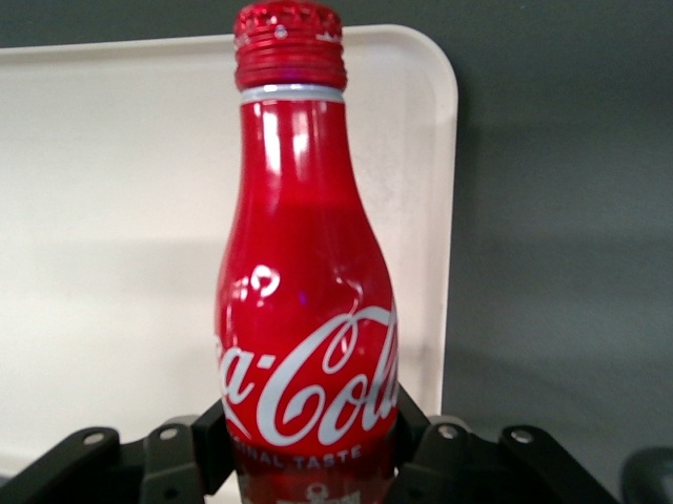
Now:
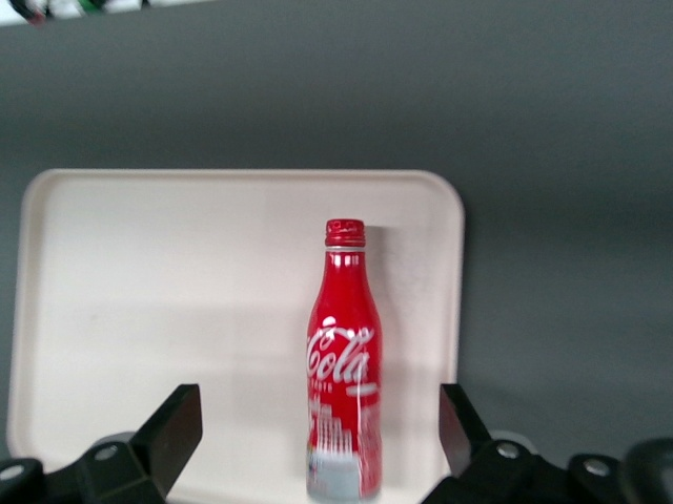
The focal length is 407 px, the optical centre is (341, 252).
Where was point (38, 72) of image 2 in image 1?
out of view
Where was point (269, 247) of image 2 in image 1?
[174, 159]
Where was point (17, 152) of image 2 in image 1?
out of view
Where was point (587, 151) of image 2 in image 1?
out of view
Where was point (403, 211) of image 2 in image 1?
[367, 90]
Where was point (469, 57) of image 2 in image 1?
out of view
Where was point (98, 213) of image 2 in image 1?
out of view
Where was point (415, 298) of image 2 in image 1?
[390, 222]
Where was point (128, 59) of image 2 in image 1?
out of view
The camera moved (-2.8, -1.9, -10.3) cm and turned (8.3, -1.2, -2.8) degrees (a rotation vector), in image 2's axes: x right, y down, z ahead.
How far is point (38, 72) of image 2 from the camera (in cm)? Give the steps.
Same point in image 1: out of view, so can't triangulate
Depth by eye ≈ 38.9 cm
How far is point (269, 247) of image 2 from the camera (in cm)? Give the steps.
Same point in image 1: (174, 159)
Lens distortion: small
Without the rotation = (174, 159) rotated by (-8.3, 1.2, 2.8) degrees = (191, 212)
Disparity in x = 191 - 269 = -78 px
Pixels from centre = 191 - 341 = -150 px
Depth = (focal length * move right - pixels from centre * move ahead) / disparity = (407 * (-2.8) - (-150) * (-10.3)) / (-78) = (-1139.6 - 1545) / (-78) = -2684.6 / (-78) = 34.4 cm
